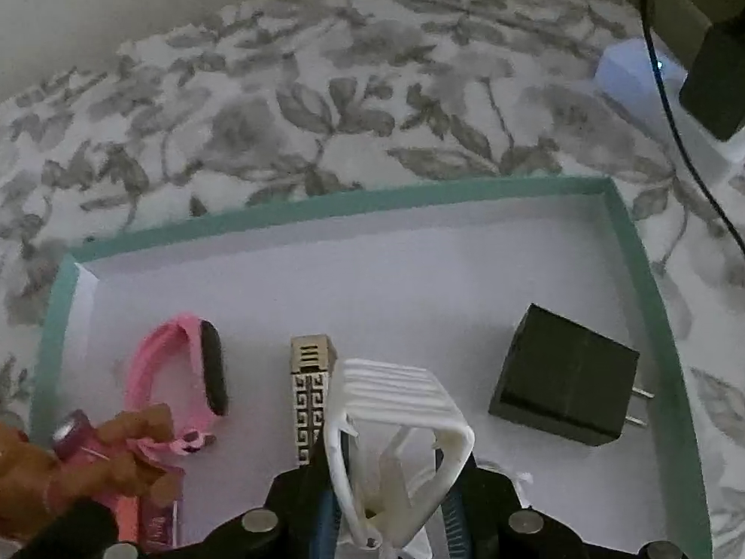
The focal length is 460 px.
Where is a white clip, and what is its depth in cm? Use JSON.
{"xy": [375, 401], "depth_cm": 10.1}
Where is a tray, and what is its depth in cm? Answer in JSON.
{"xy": [421, 275], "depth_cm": 21.7}
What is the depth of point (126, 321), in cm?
22.3
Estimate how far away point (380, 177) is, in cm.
24.8
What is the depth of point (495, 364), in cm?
19.6
